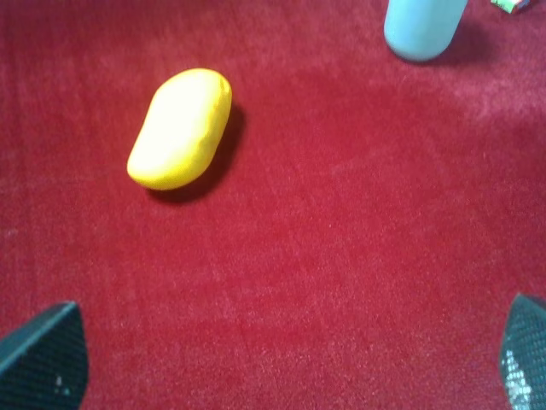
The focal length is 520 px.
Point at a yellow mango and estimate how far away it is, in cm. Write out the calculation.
Position in the image: (182, 128)
Edge pixels: (158, 190), (206, 69)
Apparent span = √((206 - 158)² + (190 - 69)²) = 130 px
True span ≈ 11.2 cm
Depth = focal length · true span / apparent span = 520 · 11.2 / 130 = 44.8 cm
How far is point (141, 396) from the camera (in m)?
0.356
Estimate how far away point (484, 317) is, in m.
0.393
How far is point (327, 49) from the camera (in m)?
0.529
